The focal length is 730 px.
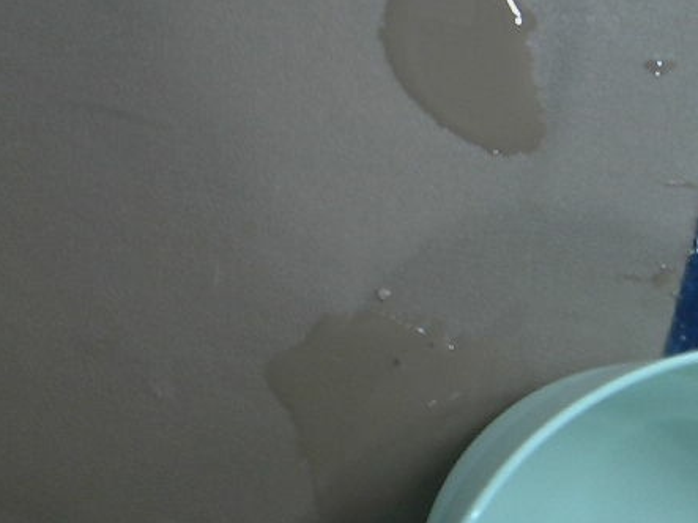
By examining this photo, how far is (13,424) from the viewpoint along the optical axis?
0.15m

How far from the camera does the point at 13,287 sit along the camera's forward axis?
0.15m

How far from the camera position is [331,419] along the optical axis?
0.526ft

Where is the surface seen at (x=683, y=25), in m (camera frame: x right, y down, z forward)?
(0.076, -0.054, 0.166)

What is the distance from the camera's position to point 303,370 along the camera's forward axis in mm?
159

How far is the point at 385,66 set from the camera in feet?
0.52

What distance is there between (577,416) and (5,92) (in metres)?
0.14

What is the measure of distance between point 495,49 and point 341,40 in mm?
34

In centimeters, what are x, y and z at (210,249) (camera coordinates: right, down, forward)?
(-2.9, -0.3, 15.6)

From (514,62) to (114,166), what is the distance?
90 millimetres

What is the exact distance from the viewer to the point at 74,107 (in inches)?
5.94

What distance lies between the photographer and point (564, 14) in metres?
0.16

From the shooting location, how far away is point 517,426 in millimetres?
154

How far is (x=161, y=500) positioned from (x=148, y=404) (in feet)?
0.07

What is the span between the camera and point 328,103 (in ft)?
0.52

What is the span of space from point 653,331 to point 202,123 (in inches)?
4.36

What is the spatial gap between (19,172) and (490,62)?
0.338 ft

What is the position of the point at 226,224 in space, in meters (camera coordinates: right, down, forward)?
(-0.026, -0.008, 0.156)
